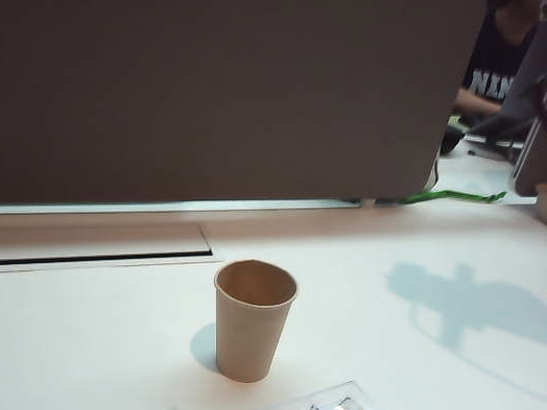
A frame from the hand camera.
Input: Could you tell me the width of the cup, in mm? Roughly is fine.
Output: About 59 mm.
Input: How far does the cup extend at its longest, in mm? Roughly is fine.
Output: About 110 mm.
Input: What's the distance from my viewpoint to the cup, in mm? Roughly is fine.
Output: About 381 mm.
